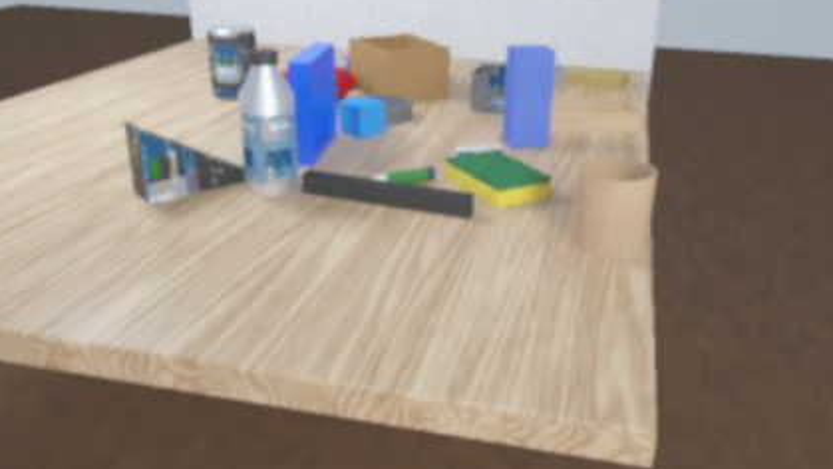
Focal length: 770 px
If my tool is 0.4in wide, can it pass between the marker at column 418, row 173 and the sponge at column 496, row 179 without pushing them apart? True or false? True
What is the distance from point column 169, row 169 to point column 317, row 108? 7.9in
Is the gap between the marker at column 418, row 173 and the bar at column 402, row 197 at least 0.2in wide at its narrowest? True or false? True
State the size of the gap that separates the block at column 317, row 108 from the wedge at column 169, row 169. 1.9in
